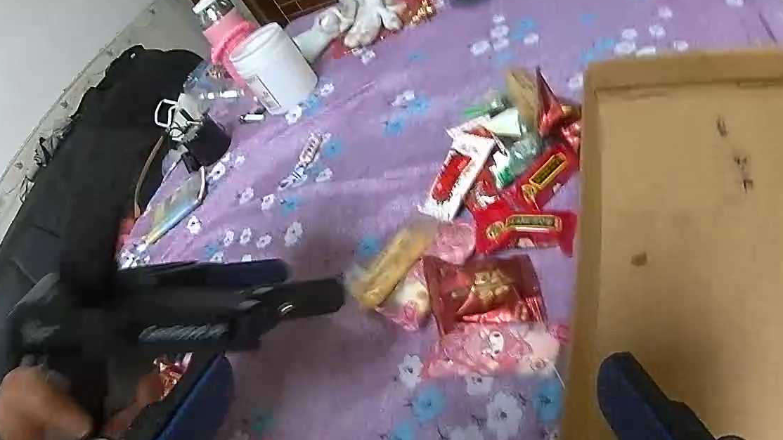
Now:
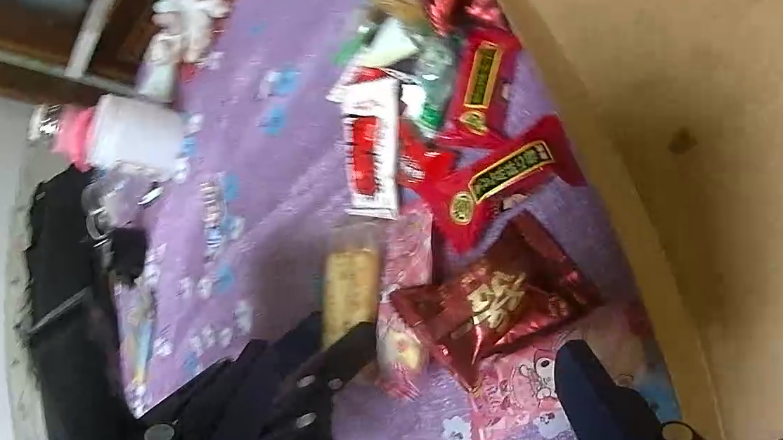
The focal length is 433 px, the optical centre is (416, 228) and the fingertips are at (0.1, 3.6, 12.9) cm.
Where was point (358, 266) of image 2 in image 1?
[413, 241]
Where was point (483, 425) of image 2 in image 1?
[434, 363]
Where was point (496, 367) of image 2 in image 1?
[466, 326]
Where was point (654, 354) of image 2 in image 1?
[561, 361]
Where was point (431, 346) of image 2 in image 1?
[434, 297]
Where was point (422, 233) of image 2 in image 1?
[469, 240]
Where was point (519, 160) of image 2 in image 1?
[541, 220]
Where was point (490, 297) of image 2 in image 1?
[487, 280]
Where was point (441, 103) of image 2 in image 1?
[516, 173]
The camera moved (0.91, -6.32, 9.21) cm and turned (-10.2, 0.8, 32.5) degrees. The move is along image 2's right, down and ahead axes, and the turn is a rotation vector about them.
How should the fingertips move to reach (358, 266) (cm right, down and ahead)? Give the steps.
Same point in image 1: (413, 241)
Lens distortion: small
With the camera's turn undone = (413, 241) rotated by (10.2, -0.8, -32.5) degrees = (393, 169)
Shift in y = 169 - 266 = -97 px
Pixels from centre = 169 - 228 = -59 px
Depth = (focal length * move down - pixels from centre * move ahead) / shift = (433 * (-6.32) - (-59) * 9.21) / (-97) = (-2736.56 - (-543.39)) / (-97) = -2193.17 / (-97) = 22.6 cm
Right of the camera = (x - centre x) * depth / focal length = (358 - 416) * 22.6 / 433 = -3.0 cm
Down from the camera = (y - centre y) * depth / focal length = (266 - 228) * 22.6 / 433 = 2.0 cm
Offset = (right, down, depth) - fingertips = (-3.0, 2.0, 22.6) - (0.1, 3.6, 12.9) = (-3.1, -1.6, 9.7) cm
Would closing now pinch that exact spot? no
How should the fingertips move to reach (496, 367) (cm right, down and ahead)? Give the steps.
Same point in image 1: (466, 326)
Lens distortion: small
With the camera's turn undone = (466, 326) rotated by (10.2, -0.8, -32.5) degrees = (482, 212)
Shift in y = 212 - 367 = -155 px
Pixels from centre = 212 - 228 = -16 px
Depth = (focal length * move down - pixels from centre * move ahead) / shift = (433 * (-6.32) - (-16) * 9.21) / (-155) = (-2736.56 - (-147.36)) / (-155) = -2589.2 / (-155) = 16.7 cm
Right of the camera ≈ 3.3 cm
Down from the camera ≈ 5.6 cm
Offset = (right, down, depth) - fingertips = (3.3, 5.6, 16.7) - (0.1, 3.6, 12.9) = (3.2, 2.0, 3.8) cm
Would closing now pinch that exact spot? no
